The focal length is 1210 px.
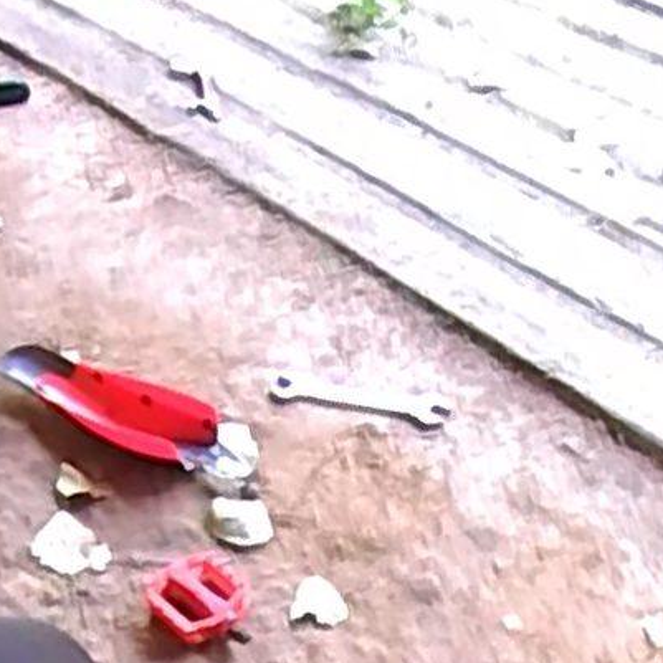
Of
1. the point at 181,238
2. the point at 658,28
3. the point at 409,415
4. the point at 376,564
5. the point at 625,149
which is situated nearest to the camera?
the point at 376,564

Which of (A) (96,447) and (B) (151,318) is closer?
(A) (96,447)

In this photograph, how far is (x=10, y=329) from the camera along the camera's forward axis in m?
1.277

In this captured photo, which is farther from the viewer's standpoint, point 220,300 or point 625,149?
point 625,149

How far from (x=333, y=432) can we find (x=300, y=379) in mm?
79

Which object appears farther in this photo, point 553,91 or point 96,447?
point 553,91

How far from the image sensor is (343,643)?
100.4cm

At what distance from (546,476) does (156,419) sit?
37.6cm

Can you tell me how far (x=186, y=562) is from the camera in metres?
1.034

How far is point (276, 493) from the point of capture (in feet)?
3.720

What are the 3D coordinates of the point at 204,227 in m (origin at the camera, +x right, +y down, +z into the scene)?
(-0.147, -0.119, 1.392)

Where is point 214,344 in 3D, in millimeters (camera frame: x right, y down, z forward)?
(-124, 14, 1271)

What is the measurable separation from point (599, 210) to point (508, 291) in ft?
0.705

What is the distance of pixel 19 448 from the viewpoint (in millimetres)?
1136

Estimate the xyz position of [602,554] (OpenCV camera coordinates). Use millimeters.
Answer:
(243, 201, 1098)

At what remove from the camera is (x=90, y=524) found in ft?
3.573

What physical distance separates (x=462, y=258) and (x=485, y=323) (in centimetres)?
12.3

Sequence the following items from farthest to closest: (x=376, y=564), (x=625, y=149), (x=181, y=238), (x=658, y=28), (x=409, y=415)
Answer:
(x=658, y=28)
(x=625, y=149)
(x=181, y=238)
(x=409, y=415)
(x=376, y=564)

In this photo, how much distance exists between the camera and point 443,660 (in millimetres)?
1001

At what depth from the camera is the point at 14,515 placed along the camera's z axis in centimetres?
107.3

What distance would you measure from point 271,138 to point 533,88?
0.371 metres

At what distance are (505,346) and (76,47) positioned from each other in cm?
79.9

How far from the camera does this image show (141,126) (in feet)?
5.118
